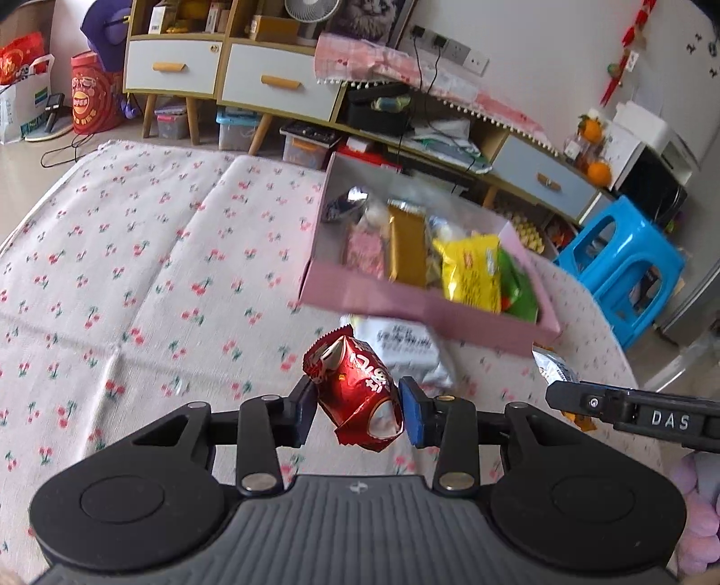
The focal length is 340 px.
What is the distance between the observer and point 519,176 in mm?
1010

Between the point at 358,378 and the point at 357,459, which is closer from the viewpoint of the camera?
the point at 358,378

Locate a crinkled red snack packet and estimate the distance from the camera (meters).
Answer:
(356,394), 0.135 meters

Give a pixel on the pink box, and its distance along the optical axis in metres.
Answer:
(428, 311), 0.261 metres

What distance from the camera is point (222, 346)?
0.698ft

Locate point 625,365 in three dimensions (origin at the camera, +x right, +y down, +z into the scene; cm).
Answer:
(39.4, 8.8, 37.0)

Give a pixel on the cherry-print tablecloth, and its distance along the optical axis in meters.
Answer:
(135, 270), 0.226 meters

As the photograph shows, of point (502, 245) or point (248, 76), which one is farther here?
point (248, 76)

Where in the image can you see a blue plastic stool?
(626, 266)

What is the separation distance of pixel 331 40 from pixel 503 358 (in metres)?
0.993

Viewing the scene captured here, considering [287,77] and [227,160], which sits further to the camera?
[287,77]

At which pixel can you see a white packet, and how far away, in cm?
(405, 347), 23.3 cm

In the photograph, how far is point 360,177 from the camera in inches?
14.69

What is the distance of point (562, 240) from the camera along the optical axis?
129.4 centimetres

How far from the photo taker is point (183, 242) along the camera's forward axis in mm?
260

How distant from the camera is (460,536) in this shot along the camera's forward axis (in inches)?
1.74

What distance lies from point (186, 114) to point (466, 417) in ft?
4.074

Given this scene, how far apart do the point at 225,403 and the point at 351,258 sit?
0.148m

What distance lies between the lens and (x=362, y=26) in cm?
86.0

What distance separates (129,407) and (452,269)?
10.53 inches

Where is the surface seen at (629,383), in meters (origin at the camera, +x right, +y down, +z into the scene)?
(0.384, 0.109, 0.346)

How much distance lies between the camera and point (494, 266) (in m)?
0.282
